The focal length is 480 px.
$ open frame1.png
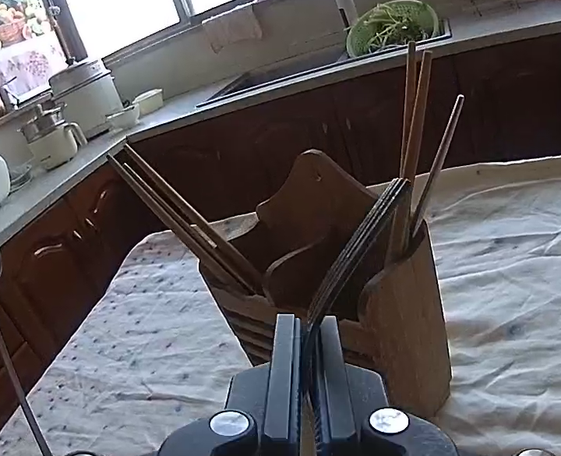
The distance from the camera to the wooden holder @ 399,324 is 25.5 cm.
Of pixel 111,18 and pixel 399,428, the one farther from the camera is pixel 111,18.
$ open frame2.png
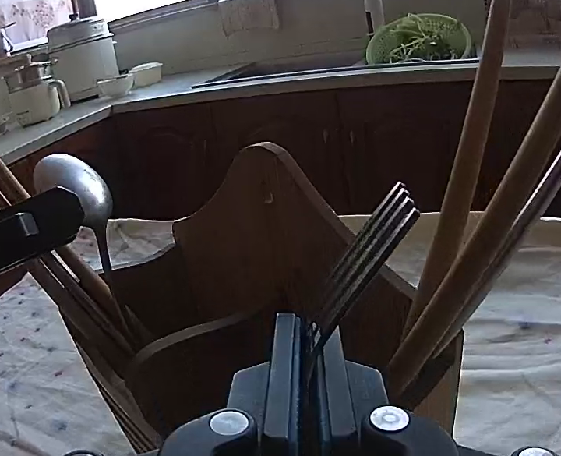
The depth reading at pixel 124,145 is 144.8 cm.
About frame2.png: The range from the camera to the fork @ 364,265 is 11.7 cm.
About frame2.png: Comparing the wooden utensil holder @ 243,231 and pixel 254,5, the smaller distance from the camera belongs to the wooden utensil holder @ 243,231.
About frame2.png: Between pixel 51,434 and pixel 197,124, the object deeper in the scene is pixel 197,124.
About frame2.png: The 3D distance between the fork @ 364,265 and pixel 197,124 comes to 126.3 cm.
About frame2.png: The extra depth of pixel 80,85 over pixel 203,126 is 26.4 cm.
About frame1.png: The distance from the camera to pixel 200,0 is 200.3 cm.
